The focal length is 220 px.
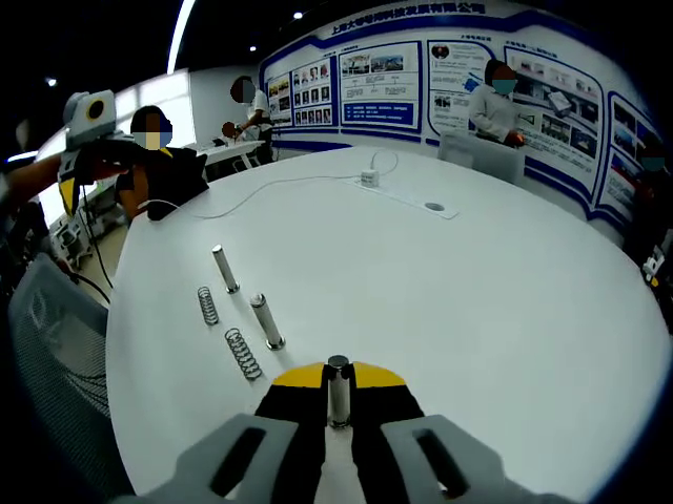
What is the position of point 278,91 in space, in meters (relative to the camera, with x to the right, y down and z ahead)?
(-1.142, -3.103, 3.101)

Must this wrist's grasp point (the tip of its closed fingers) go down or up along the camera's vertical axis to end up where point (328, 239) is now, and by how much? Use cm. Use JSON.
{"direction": "up", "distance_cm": 9.1}

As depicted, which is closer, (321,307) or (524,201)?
(321,307)

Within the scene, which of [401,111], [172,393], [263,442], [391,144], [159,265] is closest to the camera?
[263,442]

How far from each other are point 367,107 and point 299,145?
1645 mm

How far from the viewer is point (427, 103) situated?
64.17 inches

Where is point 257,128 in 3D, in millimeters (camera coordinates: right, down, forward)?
(-985, -1563, 2165)

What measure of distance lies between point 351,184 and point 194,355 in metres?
0.48

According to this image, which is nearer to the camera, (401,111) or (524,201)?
(524,201)

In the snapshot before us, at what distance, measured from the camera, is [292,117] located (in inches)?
125.34

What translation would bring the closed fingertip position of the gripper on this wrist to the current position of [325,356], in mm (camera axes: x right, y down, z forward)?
(-16, 18, 45)

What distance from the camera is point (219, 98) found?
3.03 metres

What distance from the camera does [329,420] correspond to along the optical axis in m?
0.12

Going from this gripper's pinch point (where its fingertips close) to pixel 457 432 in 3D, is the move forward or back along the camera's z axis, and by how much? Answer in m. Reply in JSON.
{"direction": "back", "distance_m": 0.080}

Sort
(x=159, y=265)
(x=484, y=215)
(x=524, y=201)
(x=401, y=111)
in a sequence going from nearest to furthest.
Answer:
(x=159, y=265), (x=484, y=215), (x=524, y=201), (x=401, y=111)

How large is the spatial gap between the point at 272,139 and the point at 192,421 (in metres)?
4.78

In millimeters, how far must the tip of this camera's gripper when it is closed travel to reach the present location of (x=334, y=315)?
83

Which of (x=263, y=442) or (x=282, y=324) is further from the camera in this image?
(x=282, y=324)

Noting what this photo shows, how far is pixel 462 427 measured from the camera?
4.28 inches

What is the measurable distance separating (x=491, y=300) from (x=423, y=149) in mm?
2223

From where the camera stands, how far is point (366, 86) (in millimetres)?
1980

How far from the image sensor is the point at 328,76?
7.313 ft

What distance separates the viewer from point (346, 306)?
216mm

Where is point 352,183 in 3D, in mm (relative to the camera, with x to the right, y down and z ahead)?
(31, -193, 533)

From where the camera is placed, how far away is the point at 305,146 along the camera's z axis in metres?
3.31

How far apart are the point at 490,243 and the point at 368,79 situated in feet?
8.51

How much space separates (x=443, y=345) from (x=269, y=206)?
399 millimetres
